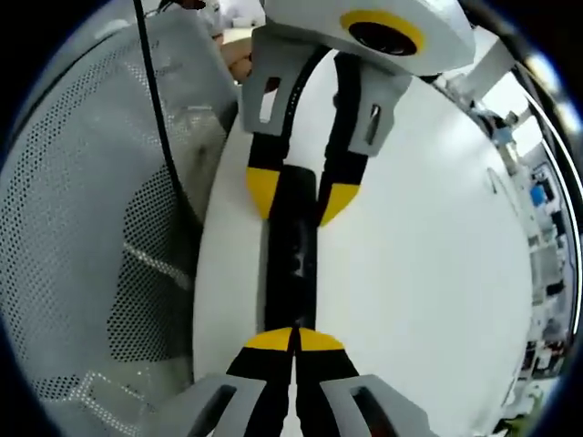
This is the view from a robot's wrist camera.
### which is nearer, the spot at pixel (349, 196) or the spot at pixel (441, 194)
Looks like the spot at pixel (349, 196).

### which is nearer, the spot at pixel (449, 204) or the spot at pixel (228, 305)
Looks like the spot at pixel (228, 305).

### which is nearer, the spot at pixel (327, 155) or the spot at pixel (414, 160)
Looks like the spot at pixel (327, 155).

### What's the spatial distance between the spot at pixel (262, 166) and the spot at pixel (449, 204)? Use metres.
roughly 0.270 metres

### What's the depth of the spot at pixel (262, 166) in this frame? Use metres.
0.114 metres or so.

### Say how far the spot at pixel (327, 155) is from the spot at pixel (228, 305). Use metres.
I get 0.132 metres.

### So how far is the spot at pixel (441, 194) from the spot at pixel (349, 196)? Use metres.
I'd say 0.196 metres.

